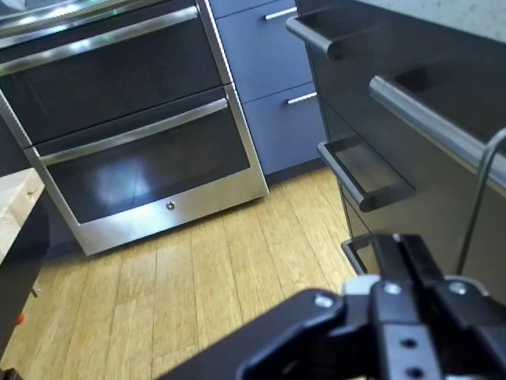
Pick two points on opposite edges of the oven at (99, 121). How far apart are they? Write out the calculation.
Actual size ≈ 71.0 cm
Endpoints: (23, 148), (230, 76)
Size in the image = √((230 − 23)² + (148 − 76)²) = 219 px
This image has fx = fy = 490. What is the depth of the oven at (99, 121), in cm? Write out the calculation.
Depth = focal length × actual size / size in the image = 490 × 71.0 / 219 = 158.9 cm
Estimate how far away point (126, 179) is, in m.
1.722
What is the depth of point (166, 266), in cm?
165.8
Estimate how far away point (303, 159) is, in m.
1.893
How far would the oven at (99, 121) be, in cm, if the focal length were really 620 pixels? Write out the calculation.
Depth = focal length × actual size / size in the image = 620 × 71.0 / 219 = 201.0 cm
